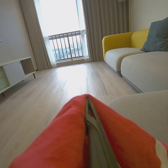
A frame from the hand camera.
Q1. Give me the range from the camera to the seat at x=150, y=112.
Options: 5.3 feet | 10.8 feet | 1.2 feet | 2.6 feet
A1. 1.2 feet

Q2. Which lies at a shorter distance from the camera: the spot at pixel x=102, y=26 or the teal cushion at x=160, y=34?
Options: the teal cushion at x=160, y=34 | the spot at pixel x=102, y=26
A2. the teal cushion at x=160, y=34

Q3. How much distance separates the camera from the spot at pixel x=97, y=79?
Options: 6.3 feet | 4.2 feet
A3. 6.3 feet

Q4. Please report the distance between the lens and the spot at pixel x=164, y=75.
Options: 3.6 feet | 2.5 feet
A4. 2.5 feet

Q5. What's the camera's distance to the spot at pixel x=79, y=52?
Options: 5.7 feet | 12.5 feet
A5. 12.5 feet

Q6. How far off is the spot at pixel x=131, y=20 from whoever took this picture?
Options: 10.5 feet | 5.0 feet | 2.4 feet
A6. 10.5 feet

